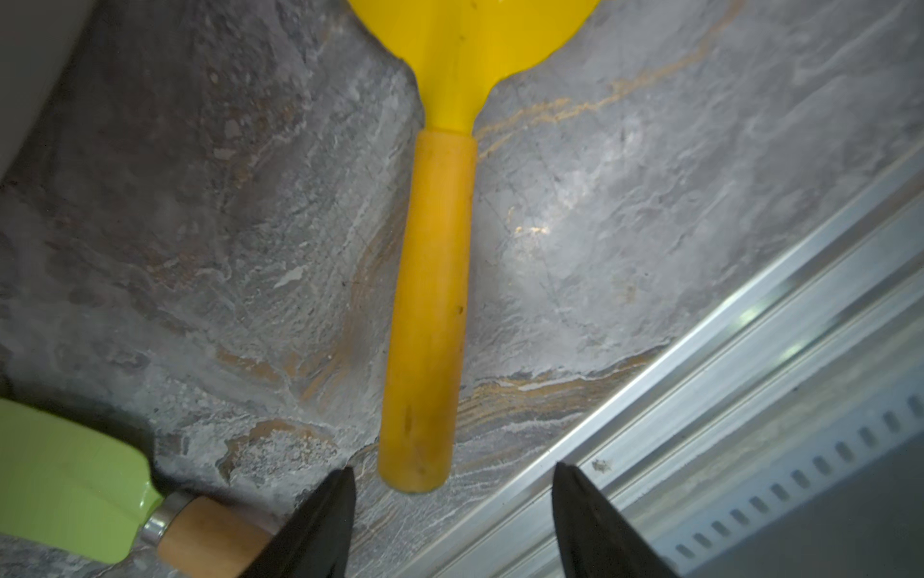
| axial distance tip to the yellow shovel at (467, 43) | 0.033 meters |
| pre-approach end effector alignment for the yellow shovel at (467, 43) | 0.003 meters right and 0.104 meters up |
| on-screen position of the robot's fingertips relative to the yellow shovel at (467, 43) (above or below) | below |
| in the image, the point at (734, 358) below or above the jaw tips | above |
